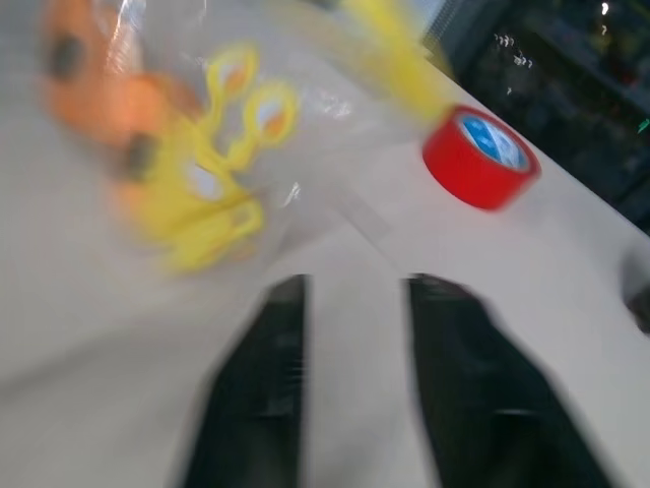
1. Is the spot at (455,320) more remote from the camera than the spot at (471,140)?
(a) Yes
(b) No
(b)
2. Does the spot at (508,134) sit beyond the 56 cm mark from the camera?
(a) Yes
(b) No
(b)
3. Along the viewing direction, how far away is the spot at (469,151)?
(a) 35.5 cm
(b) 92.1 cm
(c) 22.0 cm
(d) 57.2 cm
(a)
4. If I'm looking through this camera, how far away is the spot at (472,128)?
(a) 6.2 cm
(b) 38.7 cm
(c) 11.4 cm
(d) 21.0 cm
(b)
